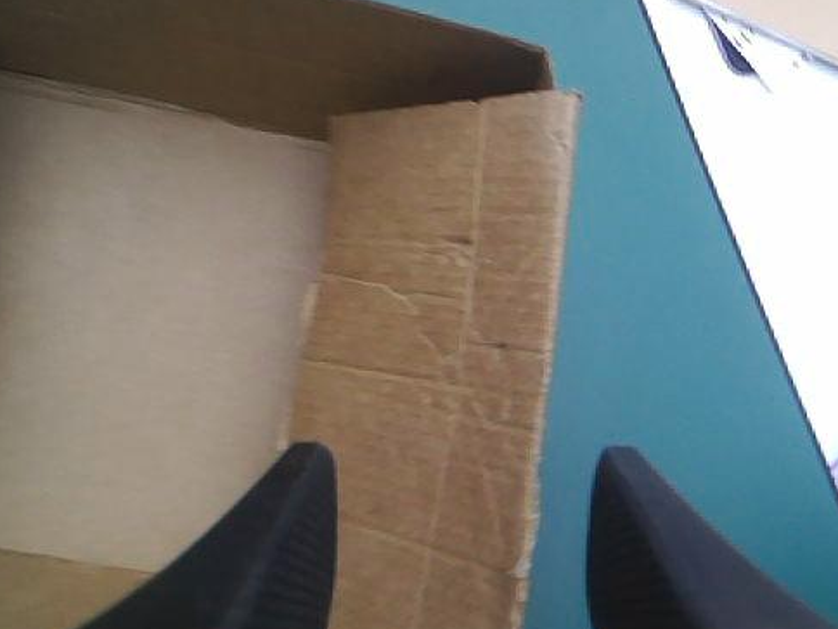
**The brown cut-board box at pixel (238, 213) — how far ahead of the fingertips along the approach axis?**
Approx. 22.1 cm

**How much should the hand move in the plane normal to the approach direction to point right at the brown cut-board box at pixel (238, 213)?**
8.7 cm left, then 2.1 cm down

